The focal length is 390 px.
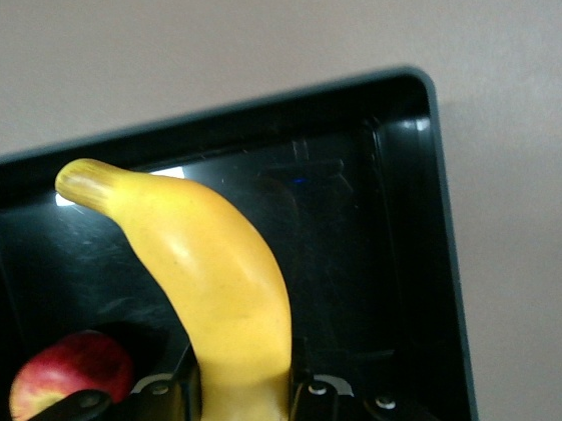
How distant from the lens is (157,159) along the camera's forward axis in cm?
27.0

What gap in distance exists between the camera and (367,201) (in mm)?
272

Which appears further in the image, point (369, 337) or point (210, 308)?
point (369, 337)

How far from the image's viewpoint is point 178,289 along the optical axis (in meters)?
0.123

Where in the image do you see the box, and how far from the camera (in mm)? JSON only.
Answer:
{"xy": [420, 233], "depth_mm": 235}

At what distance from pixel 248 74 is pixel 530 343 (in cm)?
27.5

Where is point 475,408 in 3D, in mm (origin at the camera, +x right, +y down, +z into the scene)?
(101, 103, 198)

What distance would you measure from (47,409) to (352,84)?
0.158m

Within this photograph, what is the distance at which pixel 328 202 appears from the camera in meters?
0.274

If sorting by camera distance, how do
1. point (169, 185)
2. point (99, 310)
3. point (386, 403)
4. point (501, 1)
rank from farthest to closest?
point (99, 310) → point (501, 1) → point (169, 185) → point (386, 403)

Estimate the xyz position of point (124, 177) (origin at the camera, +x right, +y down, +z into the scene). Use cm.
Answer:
(-5.4, -1.1, 13.2)

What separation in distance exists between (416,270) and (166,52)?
8.88 inches

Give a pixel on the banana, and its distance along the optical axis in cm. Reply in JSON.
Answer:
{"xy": [214, 283], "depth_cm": 12.0}

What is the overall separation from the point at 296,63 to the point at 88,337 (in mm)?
243

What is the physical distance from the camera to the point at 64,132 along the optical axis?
28.5cm

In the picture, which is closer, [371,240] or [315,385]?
[315,385]

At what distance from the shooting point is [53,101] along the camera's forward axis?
0.283m

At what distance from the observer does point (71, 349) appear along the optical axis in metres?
0.256

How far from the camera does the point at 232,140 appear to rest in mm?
254
